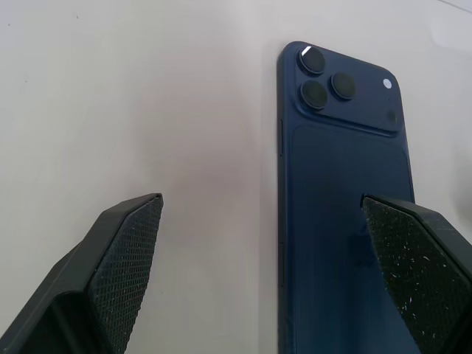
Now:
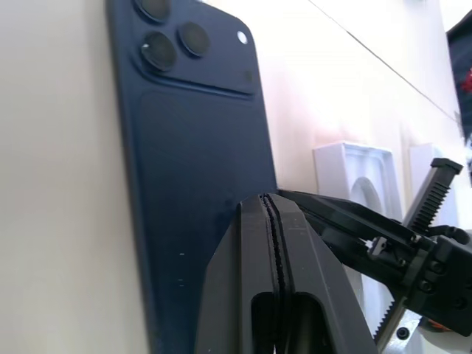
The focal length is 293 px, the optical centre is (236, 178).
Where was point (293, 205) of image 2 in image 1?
on the gripper
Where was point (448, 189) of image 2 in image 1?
out of view
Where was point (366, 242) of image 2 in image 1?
out of view
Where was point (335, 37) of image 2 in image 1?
out of view
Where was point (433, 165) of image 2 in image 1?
out of view
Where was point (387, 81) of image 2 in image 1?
out of view
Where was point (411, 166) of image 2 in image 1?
out of view
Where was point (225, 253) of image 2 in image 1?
on the gripper
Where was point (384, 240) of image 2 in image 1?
out of view
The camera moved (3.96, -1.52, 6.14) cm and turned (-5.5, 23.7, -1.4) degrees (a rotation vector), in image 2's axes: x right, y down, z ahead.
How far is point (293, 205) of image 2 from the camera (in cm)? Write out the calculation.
Match in image 1: it moves with the camera, so can't triangulate
Depth by eye: about 8.8 cm
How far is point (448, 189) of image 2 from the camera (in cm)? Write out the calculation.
Match in image 1: out of view, so can't triangulate
Depth by eye: about 16.0 cm
